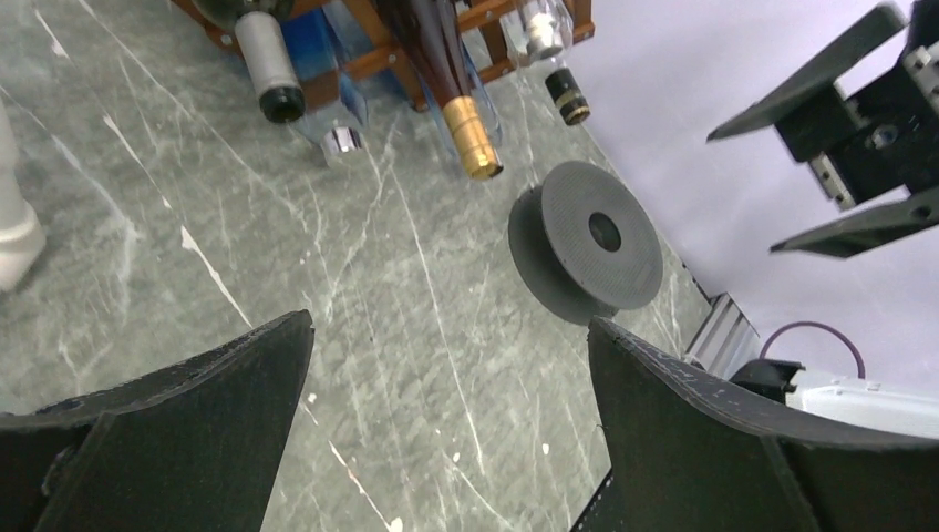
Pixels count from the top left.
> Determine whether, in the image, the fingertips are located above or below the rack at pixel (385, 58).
Below.
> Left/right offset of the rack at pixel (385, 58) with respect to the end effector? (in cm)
8.0 cm to the left.
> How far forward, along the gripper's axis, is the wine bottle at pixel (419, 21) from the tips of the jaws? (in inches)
13.4 in.
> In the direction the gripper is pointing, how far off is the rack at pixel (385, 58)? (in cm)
38.0 cm.
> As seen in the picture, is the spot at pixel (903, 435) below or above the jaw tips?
Below.
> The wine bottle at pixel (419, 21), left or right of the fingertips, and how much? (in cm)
3.9 cm to the left.
